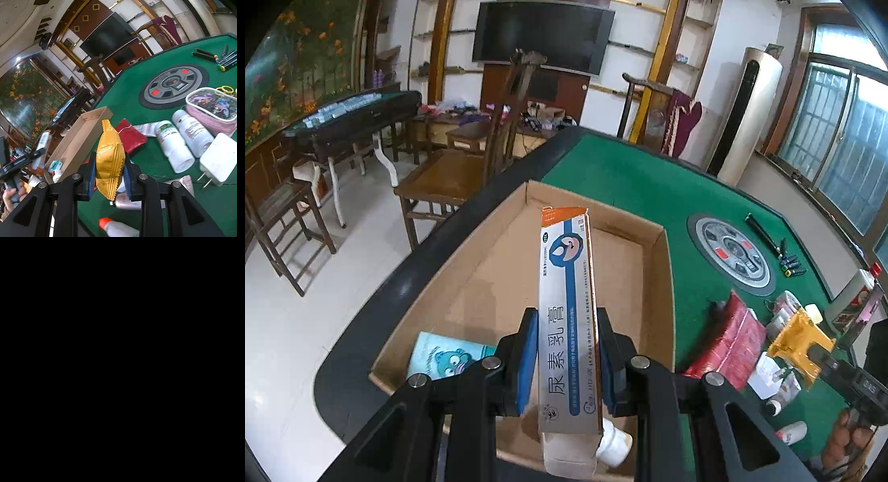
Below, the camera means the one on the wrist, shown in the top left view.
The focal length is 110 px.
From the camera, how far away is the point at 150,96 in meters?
0.307

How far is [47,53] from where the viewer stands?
2.590 metres

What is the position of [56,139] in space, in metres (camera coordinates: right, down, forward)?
(-1.602, 0.532, 2.547)

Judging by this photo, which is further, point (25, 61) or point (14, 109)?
point (25, 61)

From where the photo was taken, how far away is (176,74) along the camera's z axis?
11.70 inches

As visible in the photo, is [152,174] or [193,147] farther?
[152,174]

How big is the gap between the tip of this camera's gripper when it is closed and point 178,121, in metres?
0.112

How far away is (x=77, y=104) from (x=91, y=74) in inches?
56.93

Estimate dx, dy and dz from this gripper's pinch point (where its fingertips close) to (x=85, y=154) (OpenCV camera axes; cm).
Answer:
(-8.2, 5.6, 16.7)

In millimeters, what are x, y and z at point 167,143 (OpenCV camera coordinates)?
(65, 31, 134)

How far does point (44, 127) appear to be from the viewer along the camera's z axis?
2568 mm

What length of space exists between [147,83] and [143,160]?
0.291 meters

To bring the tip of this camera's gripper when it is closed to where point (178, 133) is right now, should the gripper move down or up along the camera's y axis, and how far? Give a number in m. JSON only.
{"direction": "up", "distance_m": 0.026}

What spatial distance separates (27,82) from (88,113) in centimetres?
326.2

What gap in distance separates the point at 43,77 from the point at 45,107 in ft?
3.291

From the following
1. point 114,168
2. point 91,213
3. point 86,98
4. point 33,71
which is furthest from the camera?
point 33,71

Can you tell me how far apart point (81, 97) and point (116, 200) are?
1.948 m

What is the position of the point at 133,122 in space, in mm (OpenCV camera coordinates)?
(36, 9, 277)

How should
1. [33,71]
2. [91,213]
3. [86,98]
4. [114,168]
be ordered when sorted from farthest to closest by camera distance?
[33,71] > [86,98] > [91,213] > [114,168]

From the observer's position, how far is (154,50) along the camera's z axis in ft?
6.189

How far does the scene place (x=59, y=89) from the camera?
3.078 meters

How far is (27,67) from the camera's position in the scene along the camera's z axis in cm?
229.9

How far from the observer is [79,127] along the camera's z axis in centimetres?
49.0

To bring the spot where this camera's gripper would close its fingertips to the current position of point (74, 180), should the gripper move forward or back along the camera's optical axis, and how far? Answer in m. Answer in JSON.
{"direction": "back", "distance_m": 0.057}

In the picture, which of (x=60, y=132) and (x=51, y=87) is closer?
(x=60, y=132)

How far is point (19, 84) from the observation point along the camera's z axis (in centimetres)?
212.2

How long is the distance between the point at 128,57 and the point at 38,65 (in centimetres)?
276.6
